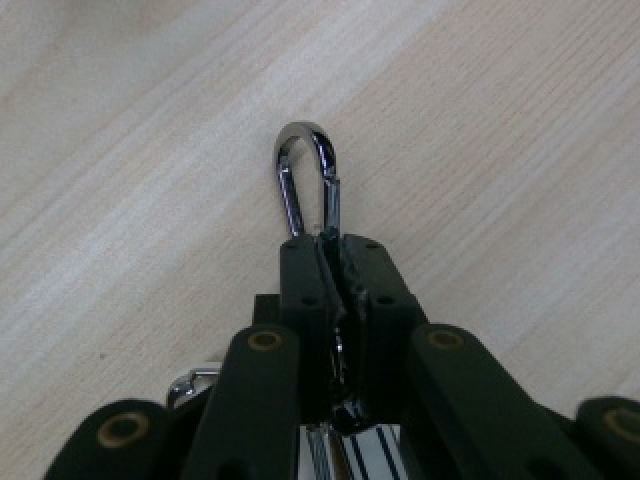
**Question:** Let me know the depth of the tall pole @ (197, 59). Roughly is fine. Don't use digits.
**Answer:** Not visible

**Question:** Point to a pale wood-grain tabletop.
**Answer:** (73, 201)

**Question:** Is there a shiny chrome metal carabiner clip in view? (Y/N)
**Answer:** Y

